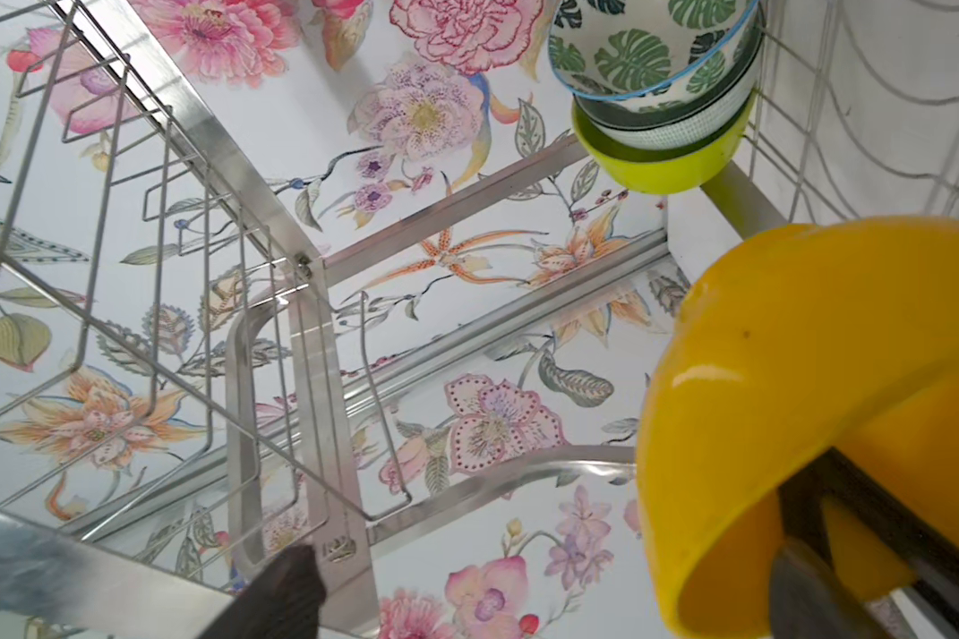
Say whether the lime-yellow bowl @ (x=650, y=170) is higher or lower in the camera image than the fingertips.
higher
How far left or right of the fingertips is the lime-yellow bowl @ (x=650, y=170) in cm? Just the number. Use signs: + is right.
+7.0
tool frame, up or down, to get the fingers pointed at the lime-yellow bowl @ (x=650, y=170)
down
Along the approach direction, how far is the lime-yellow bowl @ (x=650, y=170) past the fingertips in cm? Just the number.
26.2
